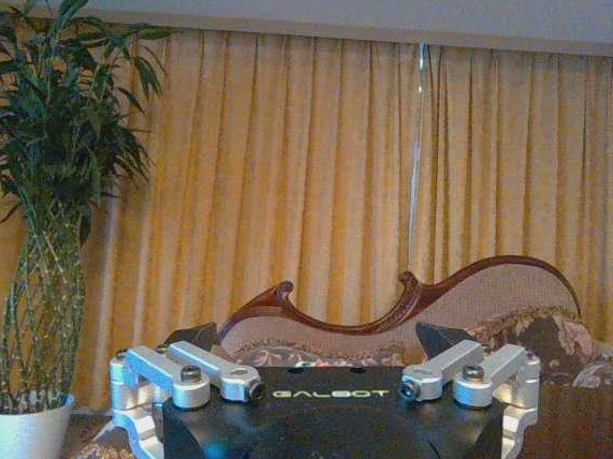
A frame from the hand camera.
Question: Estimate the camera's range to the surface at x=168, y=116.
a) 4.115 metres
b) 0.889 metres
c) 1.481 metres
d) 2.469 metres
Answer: d

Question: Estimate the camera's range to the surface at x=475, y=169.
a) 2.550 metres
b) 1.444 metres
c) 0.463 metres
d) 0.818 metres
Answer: a

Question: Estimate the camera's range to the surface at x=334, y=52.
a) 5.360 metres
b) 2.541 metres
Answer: b

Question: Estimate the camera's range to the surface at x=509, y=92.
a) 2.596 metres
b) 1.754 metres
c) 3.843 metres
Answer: a

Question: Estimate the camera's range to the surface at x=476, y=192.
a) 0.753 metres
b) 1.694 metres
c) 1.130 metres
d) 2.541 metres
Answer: d

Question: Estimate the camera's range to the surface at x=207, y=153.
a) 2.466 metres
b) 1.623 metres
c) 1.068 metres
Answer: a

